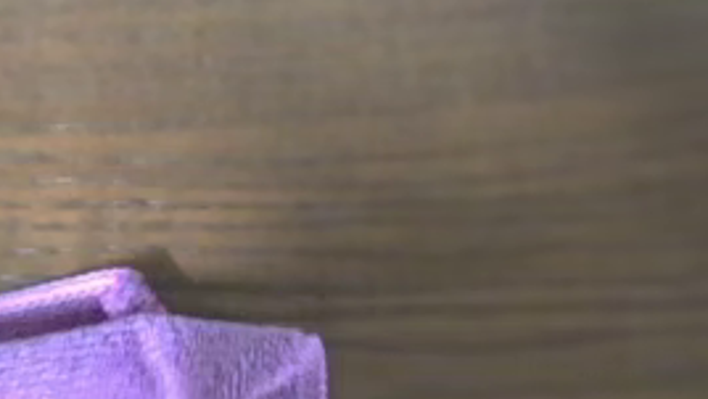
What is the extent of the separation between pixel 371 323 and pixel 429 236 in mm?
24

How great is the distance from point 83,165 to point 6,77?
31mm

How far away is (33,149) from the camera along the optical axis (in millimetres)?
198

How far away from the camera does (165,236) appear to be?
7.63 inches

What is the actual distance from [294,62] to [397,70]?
0.025 metres

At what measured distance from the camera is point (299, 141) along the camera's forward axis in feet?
0.670

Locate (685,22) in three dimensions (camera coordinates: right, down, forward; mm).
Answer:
(78, -42, 222)

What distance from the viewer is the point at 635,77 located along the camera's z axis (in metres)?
0.216

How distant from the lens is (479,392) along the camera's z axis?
18.8 cm

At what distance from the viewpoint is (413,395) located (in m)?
0.186

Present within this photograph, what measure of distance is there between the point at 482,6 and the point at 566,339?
0.084 meters

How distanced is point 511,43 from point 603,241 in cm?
5.3

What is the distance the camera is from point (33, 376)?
0.177 metres

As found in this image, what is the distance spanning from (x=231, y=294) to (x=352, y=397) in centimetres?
3.5

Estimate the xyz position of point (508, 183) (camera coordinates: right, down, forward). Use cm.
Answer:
(3.4, -0.3, 20.5)

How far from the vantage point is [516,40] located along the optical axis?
0.712 ft

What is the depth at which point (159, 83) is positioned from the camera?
8.13 inches

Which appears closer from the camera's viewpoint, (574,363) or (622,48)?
(574,363)

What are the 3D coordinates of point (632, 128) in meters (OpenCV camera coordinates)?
(0.064, -0.016, 0.212)
